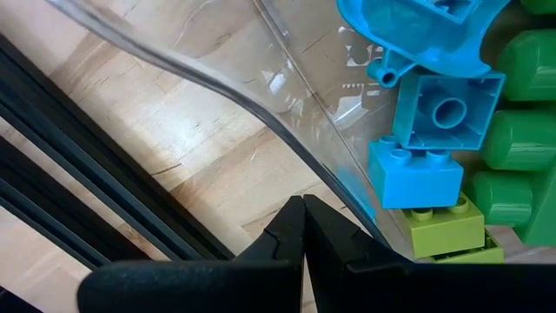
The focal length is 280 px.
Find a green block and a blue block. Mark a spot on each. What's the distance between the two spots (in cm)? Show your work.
Green block: at (446, 229), depth ≈ 12.8 cm
Blue block: at (415, 176), depth ≈ 11.9 cm
Offset across the image ≈ 3.1 cm
Depth offset = 12.8 − 11.9 = 0.9 cm
Distance = √(offset across the image² + depth offset²) = √(3.1² + 0.9²) = 3.2 cm
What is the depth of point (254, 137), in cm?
14.8
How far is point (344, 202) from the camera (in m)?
0.158
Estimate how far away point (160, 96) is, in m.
0.140
